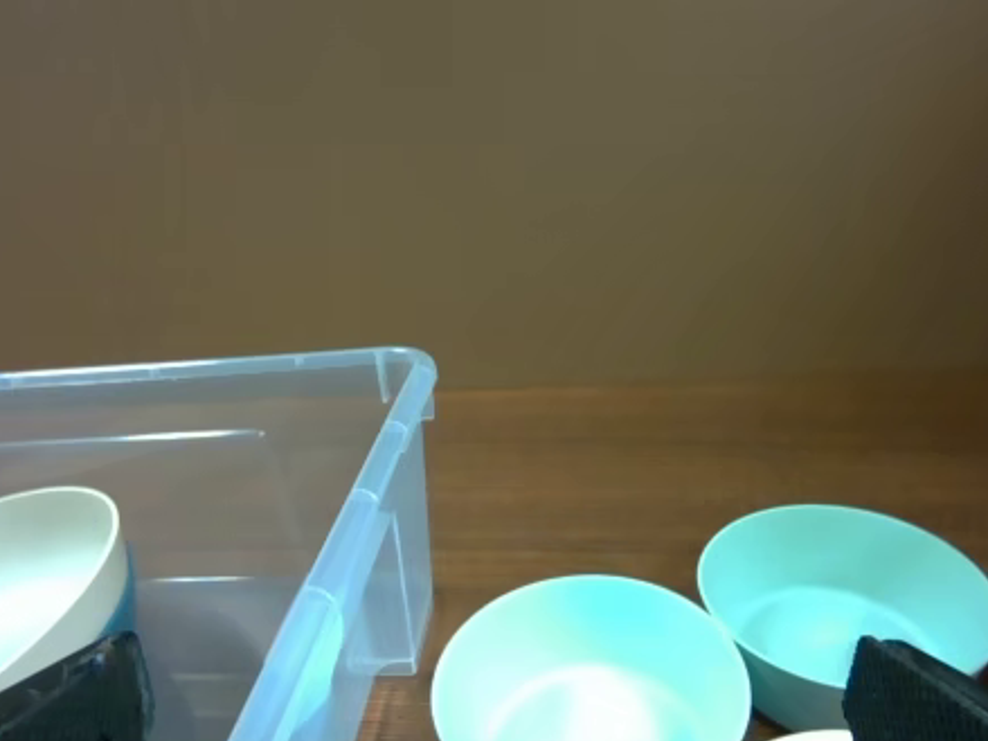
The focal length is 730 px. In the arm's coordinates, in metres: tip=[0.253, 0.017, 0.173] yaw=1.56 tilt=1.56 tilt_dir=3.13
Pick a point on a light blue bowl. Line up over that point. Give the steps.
Light blue bowl: pixel (593, 683)
Spot straight below the gripper: below the picture
Error right in the picture ≈ 0.017 m
Error up in the picture ≈ 0.171 m
Picture right, in the arm's axes = (cos(yaw), sin(yaw)) = (cos(1.56), sin(1.56)) = (0.011, 1.000)
Picture up, in the arm's axes = (-sin(yaw), cos(yaw)) = (-1.000, 0.011)
Move = error right × picture right + error up × picture up = 0.017 × (0.011, 1.000) + 0.171 × (-1.000, 0.011) = (-0.171, 0.019) m
Goal = tip + move = (0.253, 0.017) + (-0.171, 0.019) = (0.082, 0.036) m
Distance to move = √((-0.171)² + 0.019²) = 0.172 m
Lined up before moving (within 0.02 m)? 0.172 ≥ 0.02, so no
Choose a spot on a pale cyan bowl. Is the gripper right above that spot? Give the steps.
Pale cyan bowl: pixel (827, 575)
Spot straight below the gripper: below the picture
Error right in the picture ≈ 0.140 m
Error up in the picture ≈ 0.223 m
Picture right, in the arm's axes = (cos(yaw), sin(yaw)) = (cos(1.56), sin(1.56)) = (0.011, 1.000)
Picture up, in the arm's axes = (-sin(yaw), cos(yaw)) = (-1.000, 0.011)
Move = error right × picture right + error up × picture up = 0.140 × (0.011, 1.000) + 0.223 × (-1.000, 0.011) = (-0.221, 0.142) m
Goal = tip + move = (0.253, 0.017) + (-0.221, 0.142) = (0.032, 0.159) m
Distance to move = √((-0.221)² + 0.142²) = 0.263 m
Lined up (within 0.02 m)? 0.263 ≥ 0.02, so no
